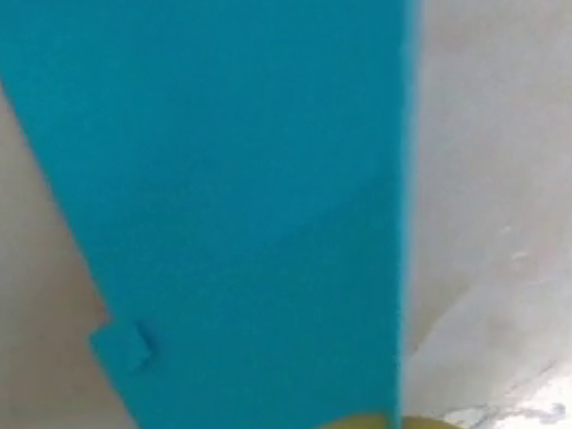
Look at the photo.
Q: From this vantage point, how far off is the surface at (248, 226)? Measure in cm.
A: 12.4 cm
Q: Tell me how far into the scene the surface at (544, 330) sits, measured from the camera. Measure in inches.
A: 4.9 in
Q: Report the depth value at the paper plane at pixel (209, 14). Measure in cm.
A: 12.2 cm
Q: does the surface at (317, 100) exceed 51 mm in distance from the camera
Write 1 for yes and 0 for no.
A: 1
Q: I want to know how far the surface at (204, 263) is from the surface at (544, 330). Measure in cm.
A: 5.1 cm
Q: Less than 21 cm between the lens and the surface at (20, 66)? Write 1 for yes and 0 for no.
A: 1
